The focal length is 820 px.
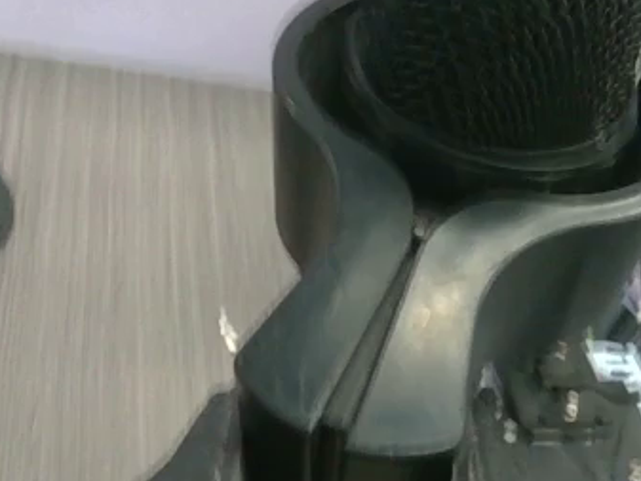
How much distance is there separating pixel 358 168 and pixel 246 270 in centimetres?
40.8

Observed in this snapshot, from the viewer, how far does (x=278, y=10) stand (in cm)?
71.2

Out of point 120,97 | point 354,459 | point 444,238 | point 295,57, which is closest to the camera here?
point 354,459

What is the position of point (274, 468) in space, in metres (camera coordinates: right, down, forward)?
(-0.006, 0.032, 0.113)

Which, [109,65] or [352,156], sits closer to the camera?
[352,156]

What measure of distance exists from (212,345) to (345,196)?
364 mm

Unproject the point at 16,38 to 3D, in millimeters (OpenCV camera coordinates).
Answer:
(-244, -161, 688)

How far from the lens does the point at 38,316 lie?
0.467 m

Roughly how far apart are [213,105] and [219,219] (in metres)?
0.144

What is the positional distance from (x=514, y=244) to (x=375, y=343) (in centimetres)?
2.8

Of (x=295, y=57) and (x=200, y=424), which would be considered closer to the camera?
(x=200, y=424)

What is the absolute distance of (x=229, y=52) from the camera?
28.66 inches

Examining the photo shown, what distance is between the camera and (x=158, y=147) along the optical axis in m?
0.614

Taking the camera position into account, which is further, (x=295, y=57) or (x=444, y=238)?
(x=295, y=57)

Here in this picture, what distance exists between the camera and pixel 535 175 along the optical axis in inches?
5.38

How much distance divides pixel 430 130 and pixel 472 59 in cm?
1.4

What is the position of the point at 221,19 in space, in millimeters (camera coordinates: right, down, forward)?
(-82, -184, 710)

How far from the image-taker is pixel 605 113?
0.138m

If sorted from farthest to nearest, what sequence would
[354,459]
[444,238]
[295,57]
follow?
[295,57] > [444,238] > [354,459]

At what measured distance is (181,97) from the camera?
0.671 m

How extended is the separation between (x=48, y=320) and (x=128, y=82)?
0.872 feet

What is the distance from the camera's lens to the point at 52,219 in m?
0.529

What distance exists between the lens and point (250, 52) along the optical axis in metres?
0.731
